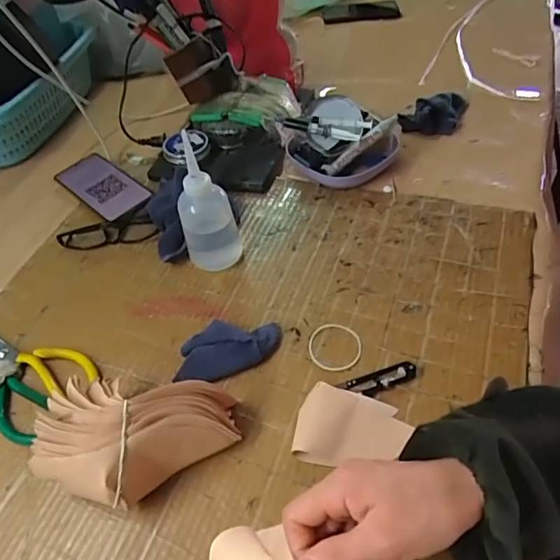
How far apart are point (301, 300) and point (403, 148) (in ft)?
1.069

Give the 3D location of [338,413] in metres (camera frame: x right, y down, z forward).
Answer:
(0.054, 0.124, 0.466)

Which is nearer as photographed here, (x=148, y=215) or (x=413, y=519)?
(x=413, y=519)

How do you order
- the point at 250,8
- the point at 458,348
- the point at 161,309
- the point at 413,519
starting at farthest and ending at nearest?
the point at 250,8 → the point at 161,309 → the point at 458,348 → the point at 413,519

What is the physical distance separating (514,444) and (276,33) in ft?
2.610

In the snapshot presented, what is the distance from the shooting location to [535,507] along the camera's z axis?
0.286m

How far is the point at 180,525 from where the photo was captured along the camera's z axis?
0.423m

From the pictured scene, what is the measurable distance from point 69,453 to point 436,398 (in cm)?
32.7

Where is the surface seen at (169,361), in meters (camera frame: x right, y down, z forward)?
(-0.118, 0.087, 0.532)

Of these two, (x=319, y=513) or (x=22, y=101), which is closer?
(x=319, y=513)

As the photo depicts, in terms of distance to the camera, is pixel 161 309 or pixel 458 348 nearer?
pixel 458 348

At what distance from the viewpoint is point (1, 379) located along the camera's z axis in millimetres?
523

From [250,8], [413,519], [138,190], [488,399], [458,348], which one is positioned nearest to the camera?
[413,519]

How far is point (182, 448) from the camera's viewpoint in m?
0.432

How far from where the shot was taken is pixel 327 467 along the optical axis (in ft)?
1.458

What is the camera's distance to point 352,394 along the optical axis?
0.479 m

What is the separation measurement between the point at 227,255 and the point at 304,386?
0.199m

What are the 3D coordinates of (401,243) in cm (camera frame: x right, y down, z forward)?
(14.9, -4.4, 61.3)

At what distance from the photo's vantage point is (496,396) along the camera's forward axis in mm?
377

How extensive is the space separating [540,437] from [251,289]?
0.343 metres

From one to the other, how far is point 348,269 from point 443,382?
172 mm

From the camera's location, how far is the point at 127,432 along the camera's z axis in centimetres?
40.1

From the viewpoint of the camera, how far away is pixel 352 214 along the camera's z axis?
650 millimetres
